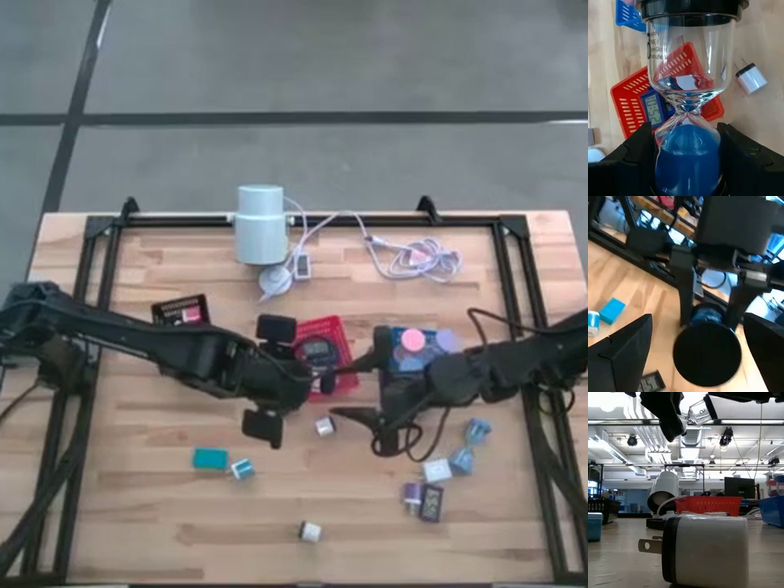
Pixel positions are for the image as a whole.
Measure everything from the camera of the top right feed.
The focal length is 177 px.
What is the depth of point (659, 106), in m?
0.279
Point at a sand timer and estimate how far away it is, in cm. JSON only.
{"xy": [686, 92], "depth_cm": 8.3}
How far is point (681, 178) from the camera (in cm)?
7.6
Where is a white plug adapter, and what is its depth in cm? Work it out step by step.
Pixel: (750, 78)
Edges: (743, 68), (758, 89)
Apparent size = sqrt((758 - 743)^2 + (89 - 68)^2) = 26 px
Real size ≈ 3.5 cm
Distance = focal length * real size / apparent size = 177 * 3.5 / 26 = 23.8 cm
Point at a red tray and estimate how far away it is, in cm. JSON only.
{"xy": [629, 103], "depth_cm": 30.1}
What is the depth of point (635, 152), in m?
0.068
